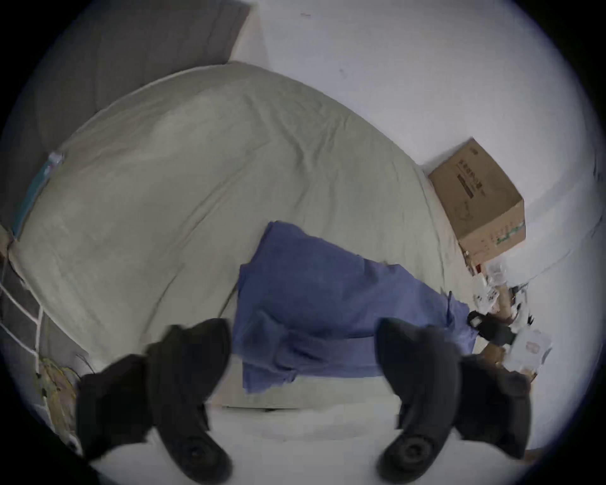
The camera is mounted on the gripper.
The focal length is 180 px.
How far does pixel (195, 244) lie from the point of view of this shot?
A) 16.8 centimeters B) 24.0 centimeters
A)
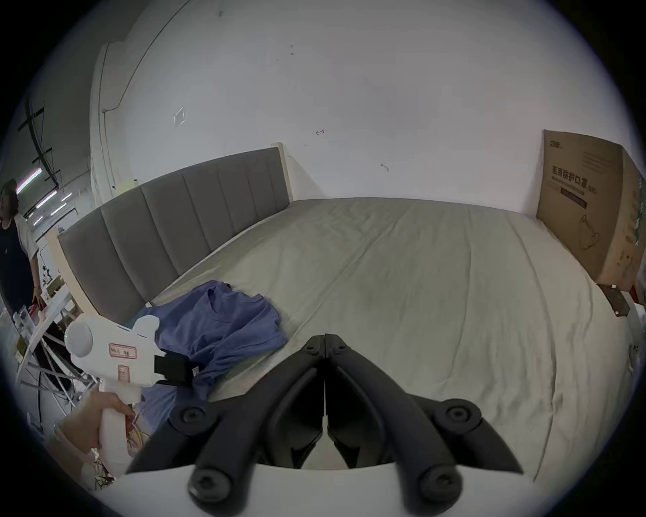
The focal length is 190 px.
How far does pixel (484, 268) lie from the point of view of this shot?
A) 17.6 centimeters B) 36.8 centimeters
B)
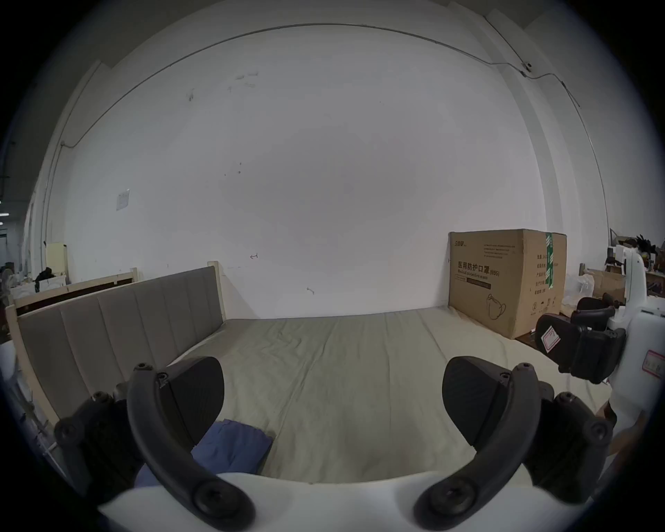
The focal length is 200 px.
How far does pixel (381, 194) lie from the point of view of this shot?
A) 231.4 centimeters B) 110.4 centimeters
B)
